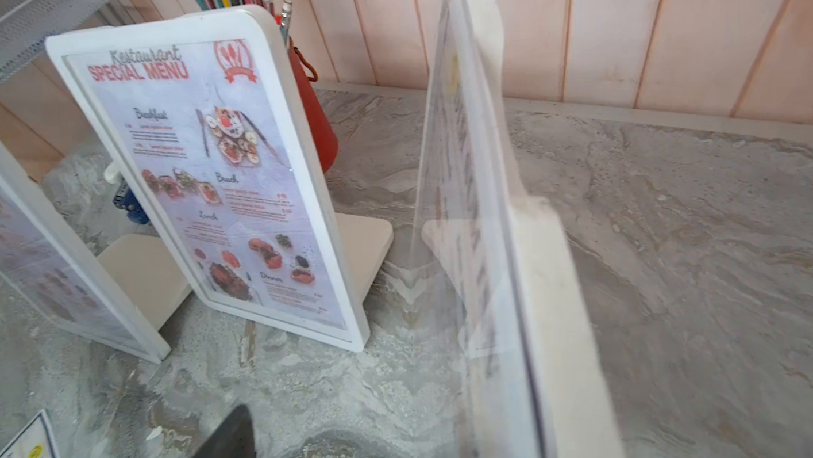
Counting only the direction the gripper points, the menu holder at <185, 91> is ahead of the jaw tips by 0.14 metres.
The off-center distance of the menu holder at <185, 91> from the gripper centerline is 0.10 metres to the left.
